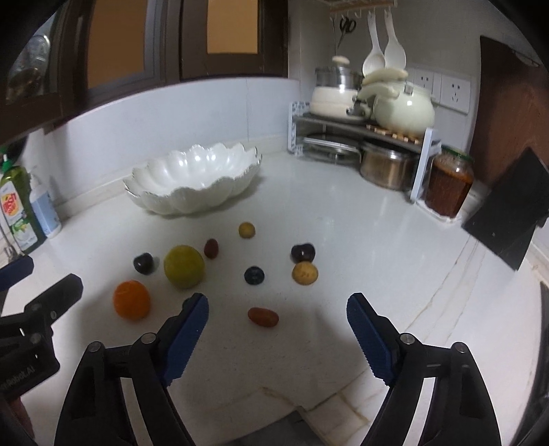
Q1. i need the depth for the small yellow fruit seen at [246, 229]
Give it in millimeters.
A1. In camera coordinates, the small yellow fruit seen at [246, 229] has a depth of 290 millimeters.

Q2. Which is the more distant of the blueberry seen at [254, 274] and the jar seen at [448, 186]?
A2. As for the blueberry seen at [254, 274] and the jar seen at [448, 186], the farther away is the jar.

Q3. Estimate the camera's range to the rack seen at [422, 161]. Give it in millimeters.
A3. In this image, the depth of the rack seen at [422, 161] is roughly 319 millimeters.

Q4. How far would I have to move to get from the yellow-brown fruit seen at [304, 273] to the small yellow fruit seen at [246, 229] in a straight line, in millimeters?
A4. Measured in 3D, the distance from the yellow-brown fruit seen at [304, 273] to the small yellow fruit seen at [246, 229] is 110 millimeters.

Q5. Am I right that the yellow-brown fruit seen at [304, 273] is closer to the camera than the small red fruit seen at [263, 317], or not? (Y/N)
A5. N

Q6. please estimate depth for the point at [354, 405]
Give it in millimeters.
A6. The estimated depth of the point at [354, 405] from the camera is 123 millimeters.

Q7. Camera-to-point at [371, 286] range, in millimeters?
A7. From the look of it, the point at [371, 286] is 227 millimeters from the camera.

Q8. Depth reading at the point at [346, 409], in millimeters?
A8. The point at [346, 409] lies at roughly 122 millimeters from the camera.

